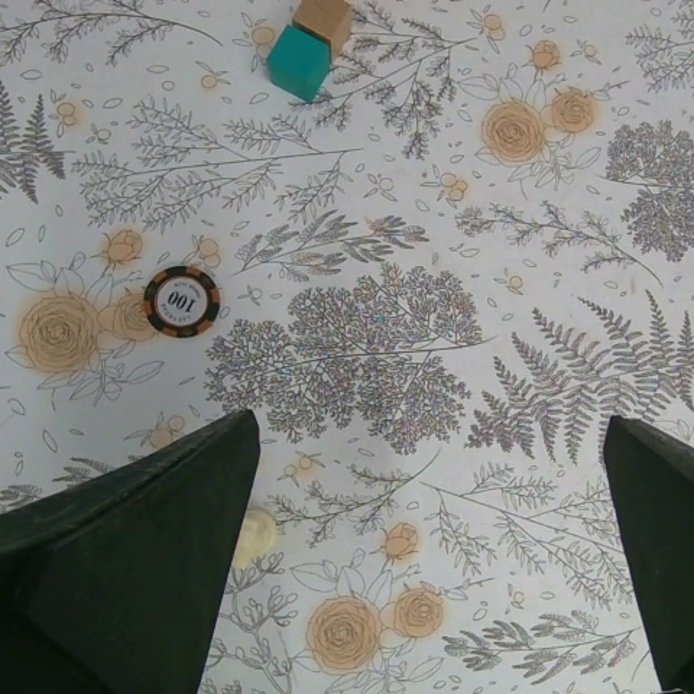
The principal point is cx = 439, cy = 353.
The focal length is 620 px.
From the spot where the gripper fingertips meet, where is the round token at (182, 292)? I want three numbers in inches, along the camera axes x forward, y left, z up.
(7.4, 5.4, 2.0)
